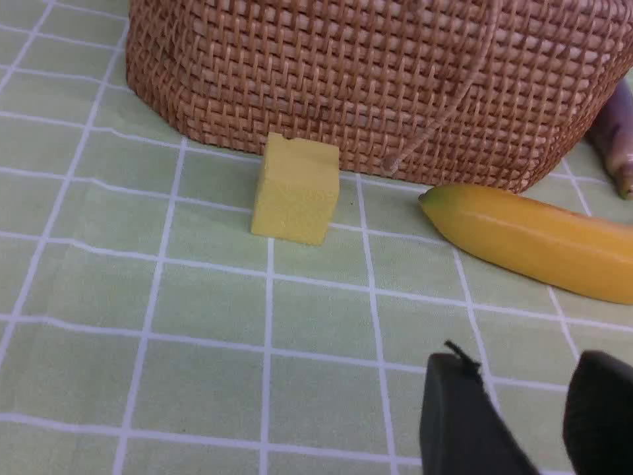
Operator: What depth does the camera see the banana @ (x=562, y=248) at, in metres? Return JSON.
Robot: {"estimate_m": 0.285}
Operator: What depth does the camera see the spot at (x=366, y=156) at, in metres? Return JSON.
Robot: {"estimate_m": 0.318}
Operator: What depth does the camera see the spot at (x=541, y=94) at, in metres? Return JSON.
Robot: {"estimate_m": 0.292}
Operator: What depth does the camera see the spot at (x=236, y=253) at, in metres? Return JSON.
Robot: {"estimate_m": 0.263}
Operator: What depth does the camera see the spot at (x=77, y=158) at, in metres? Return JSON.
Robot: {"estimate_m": 0.276}
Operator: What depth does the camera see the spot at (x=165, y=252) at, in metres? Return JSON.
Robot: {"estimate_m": 0.251}
